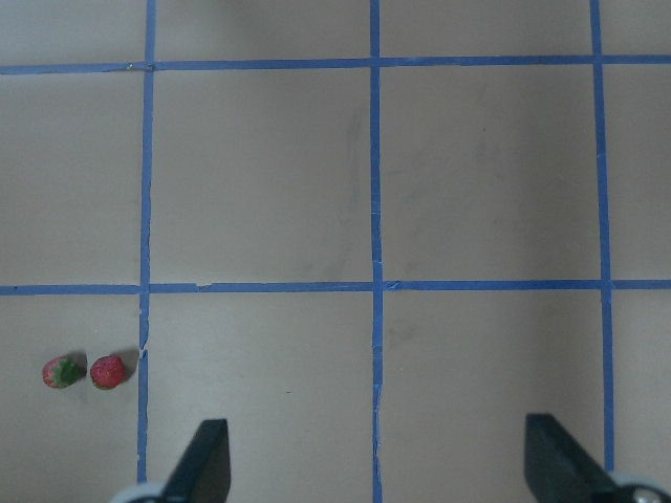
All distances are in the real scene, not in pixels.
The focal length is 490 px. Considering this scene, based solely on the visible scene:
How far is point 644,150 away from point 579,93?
0.294ft

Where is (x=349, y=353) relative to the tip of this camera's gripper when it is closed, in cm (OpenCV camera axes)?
(0.1, 4.6, 34.0)

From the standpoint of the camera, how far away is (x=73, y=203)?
0.511 metres

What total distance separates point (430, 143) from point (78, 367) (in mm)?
434

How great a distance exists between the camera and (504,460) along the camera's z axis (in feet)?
1.619

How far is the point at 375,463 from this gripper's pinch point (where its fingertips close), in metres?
0.371

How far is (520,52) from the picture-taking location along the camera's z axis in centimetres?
51.2

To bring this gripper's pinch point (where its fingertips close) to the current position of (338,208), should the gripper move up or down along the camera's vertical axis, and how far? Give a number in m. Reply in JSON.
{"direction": "up", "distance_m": 0.105}

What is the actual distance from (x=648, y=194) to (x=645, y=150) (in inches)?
1.82

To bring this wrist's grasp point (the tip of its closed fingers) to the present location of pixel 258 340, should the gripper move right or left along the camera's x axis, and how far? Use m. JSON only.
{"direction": "left", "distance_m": 0.093}

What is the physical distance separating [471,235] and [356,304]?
0.454 ft

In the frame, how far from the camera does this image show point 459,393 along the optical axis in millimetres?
497

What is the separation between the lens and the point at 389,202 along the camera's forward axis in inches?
19.97

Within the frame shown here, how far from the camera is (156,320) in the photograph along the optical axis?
505mm

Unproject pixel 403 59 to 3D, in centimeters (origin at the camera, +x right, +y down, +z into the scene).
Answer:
(7.0, -20.5, 51.4)

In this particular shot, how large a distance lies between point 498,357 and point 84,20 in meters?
0.566

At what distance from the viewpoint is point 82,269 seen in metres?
0.508

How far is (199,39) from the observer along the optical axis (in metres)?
0.518

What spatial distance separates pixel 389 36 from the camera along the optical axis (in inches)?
20.29

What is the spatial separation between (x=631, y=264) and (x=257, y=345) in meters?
0.395

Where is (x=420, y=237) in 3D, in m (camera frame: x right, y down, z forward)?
(0.087, -0.017, 0.505)

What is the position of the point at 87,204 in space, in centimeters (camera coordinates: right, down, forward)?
(-26.2, -5.1, 51.1)
